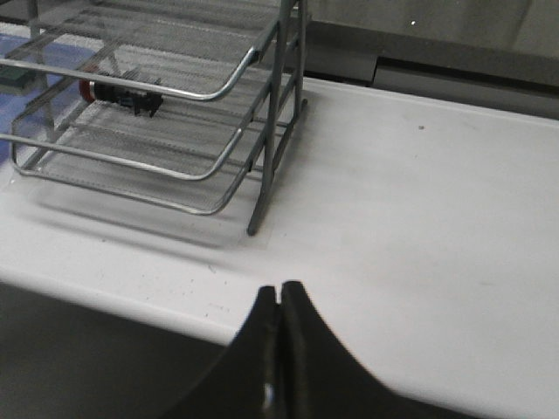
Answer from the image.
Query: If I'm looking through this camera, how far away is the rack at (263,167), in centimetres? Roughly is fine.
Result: 47 cm.
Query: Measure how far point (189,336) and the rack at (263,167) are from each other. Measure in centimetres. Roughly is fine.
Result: 19 cm.
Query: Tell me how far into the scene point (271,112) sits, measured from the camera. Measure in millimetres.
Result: 440 mm.
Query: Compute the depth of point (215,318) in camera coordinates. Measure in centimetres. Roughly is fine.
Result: 38 cm.
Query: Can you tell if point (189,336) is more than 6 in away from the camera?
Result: Yes.
